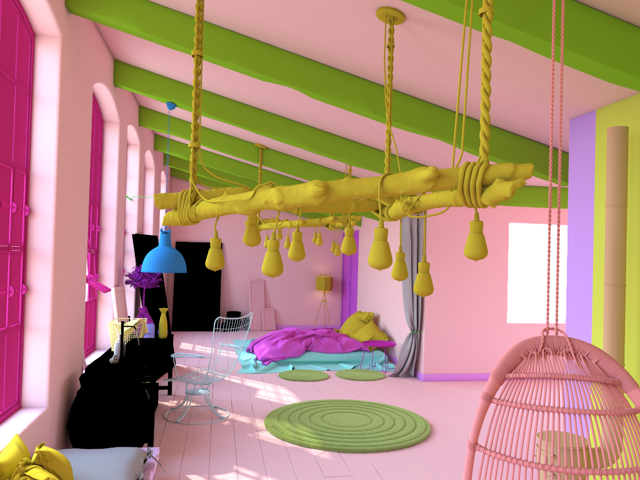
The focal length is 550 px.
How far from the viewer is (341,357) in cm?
997

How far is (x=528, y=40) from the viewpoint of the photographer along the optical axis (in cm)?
292

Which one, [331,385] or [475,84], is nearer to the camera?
[475,84]

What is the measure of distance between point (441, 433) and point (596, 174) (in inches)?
134

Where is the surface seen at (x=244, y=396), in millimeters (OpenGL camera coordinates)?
(-1029, -2035, -7510)

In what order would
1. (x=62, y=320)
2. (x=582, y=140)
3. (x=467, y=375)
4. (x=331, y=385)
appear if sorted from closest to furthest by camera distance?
1. (x=582, y=140)
2. (x=62, y=320)
3. (x=331, y=385)
4. (x=467, y=375)

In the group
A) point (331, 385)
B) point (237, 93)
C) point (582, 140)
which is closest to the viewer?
point (582, 140)

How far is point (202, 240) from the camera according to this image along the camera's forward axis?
14079 mm

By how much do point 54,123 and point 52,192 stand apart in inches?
21.0

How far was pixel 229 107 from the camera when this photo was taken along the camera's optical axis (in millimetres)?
6591

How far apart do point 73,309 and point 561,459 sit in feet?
13.2

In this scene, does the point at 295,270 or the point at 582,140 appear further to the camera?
the point at 295,270

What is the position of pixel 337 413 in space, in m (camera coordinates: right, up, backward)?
(0.21, -2.00, -6.64)

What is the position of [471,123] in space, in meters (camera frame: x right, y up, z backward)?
(1.36, 1.10, -4.97)

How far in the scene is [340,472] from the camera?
4.95 metres

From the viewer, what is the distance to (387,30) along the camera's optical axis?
382 cm

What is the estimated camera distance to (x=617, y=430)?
219 centimetres

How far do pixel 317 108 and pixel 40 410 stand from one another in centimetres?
388

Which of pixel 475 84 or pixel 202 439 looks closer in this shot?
pixel 475 84

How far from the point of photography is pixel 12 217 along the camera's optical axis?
395cm

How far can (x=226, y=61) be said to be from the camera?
4.59m

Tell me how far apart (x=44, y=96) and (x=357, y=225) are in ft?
30.3

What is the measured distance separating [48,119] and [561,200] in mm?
6141
